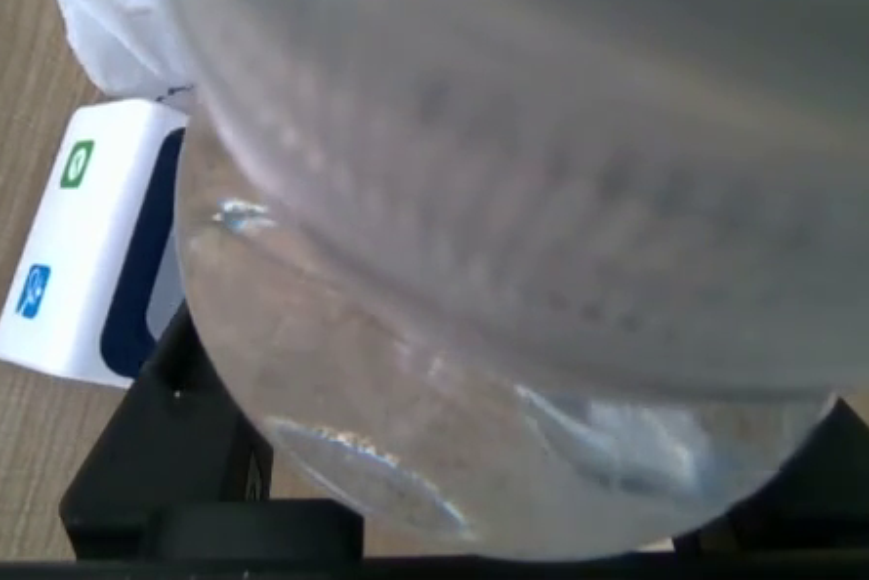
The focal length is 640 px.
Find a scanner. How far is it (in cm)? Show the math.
Position in the image: (86, 258)
Edges: (65, 377), (161, 106)
Span in the image = √((161 - 65)² + (377 - 106)²) = 288 px
Actual span ≈ 10.6 cm
Depth = focal length · actual span / span in the image = 640 · 10.6 / 288 = 23.6 cm
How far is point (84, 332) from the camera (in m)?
0.230
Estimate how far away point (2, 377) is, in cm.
24.6
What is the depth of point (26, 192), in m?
0.256
